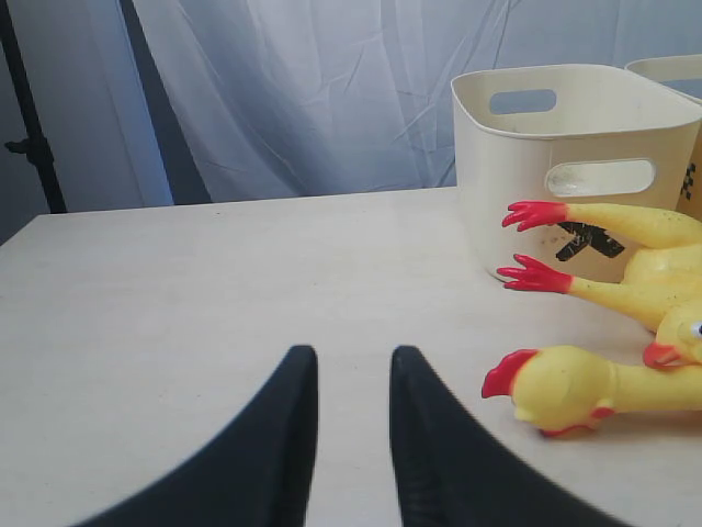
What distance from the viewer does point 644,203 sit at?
42.8cm

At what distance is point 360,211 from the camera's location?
0.656m

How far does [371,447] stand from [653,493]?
15.9 centimetres

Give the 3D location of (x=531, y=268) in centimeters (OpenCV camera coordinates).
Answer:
(12.3, 2.0, 36.7)

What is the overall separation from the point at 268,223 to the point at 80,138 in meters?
0.533

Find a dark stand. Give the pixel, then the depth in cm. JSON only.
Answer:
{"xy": [27, 144], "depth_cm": 76.4}

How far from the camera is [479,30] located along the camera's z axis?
2.439 ft

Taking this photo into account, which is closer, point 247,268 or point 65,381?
point 65,381

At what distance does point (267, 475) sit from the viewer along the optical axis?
0.069 meters

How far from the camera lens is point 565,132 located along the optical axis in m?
0.639

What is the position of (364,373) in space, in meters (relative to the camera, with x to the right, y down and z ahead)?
(0.011, 0.100, 0.401)

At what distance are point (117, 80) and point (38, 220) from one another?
1.052ft

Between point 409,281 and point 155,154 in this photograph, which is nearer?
point 409,281

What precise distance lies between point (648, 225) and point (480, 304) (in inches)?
5.65

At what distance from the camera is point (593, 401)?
0.313 m

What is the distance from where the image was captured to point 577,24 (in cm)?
73.8

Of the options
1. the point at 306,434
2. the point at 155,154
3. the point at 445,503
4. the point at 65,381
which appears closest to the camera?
the point at 445,503

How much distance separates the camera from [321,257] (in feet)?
1.841
